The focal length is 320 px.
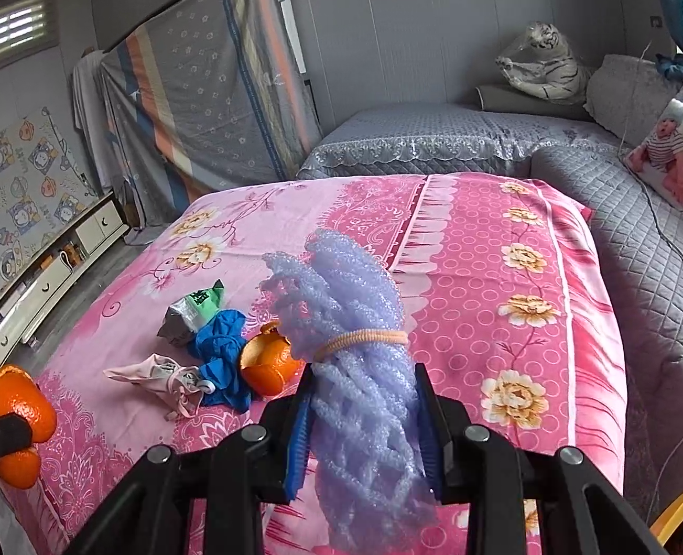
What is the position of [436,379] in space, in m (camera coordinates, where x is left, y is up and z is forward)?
(-0.070, -0.076, 0.223)

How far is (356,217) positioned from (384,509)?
0.398 meters

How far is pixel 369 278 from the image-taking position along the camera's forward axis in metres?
0.119

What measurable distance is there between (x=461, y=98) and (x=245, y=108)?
1.382m

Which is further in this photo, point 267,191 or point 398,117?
point 398,117

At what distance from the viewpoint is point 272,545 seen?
0.485ft

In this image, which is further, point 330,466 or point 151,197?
point 151,197

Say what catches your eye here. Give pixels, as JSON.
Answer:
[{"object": "purple foam net", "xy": [356, 369]}]

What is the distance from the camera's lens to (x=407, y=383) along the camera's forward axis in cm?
9.6

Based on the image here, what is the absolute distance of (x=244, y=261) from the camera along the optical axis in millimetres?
421

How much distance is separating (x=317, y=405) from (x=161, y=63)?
2.424 metres

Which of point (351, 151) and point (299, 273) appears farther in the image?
point (351, 151)

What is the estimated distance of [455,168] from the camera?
117.1 centimetres

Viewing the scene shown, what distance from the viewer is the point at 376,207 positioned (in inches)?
17.71

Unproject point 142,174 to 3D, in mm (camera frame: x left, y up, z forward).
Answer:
(1624, 837, 2155)

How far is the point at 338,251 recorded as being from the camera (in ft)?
0.432

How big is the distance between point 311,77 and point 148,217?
5.797 feet

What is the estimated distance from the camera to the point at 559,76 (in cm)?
127.9
